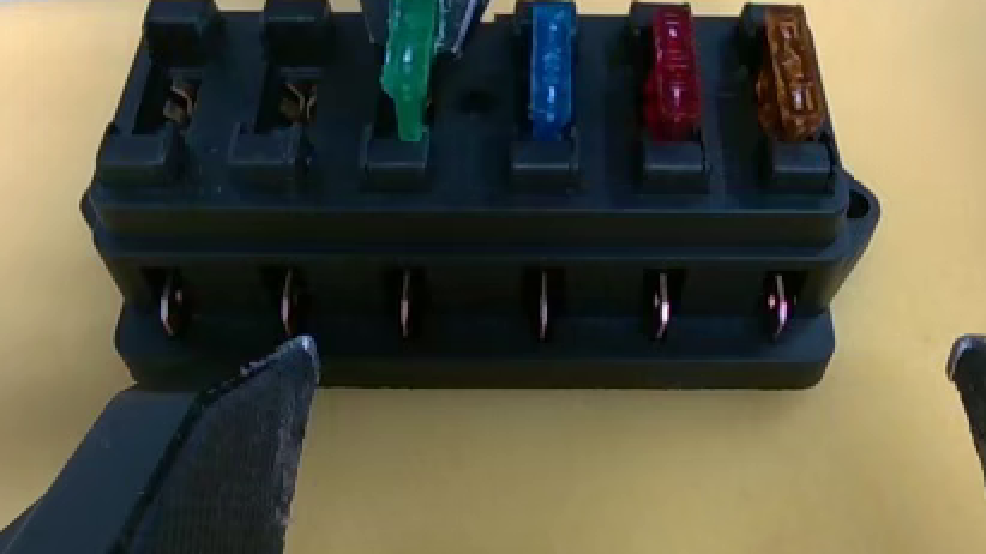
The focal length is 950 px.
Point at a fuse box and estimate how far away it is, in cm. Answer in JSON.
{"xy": [576, 217], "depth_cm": 11.1}
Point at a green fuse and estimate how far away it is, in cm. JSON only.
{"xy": [411, 20], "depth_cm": 10.3}
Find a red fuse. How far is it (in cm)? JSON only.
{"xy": [672, 97], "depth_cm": 11.2}
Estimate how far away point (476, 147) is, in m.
0.12
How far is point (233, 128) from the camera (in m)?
0.12
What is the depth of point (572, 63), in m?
0.12
